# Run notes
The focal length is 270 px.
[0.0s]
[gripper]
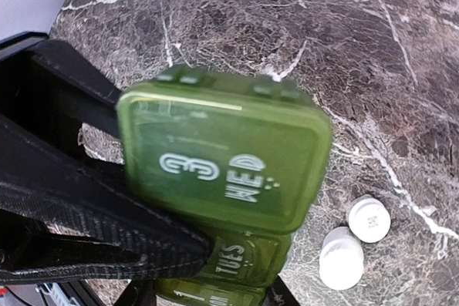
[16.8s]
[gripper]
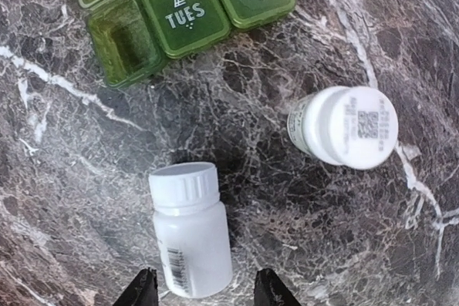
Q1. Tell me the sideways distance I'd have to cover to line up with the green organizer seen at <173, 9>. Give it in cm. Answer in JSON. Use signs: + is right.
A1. {"right_cm": -1.3}

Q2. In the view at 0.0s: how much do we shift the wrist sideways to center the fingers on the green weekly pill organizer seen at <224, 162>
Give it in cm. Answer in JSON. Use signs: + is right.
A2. {"right_cm": 0.3}

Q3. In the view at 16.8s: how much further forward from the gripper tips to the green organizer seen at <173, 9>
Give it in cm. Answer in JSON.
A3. {"estimate_cm": 4.8}

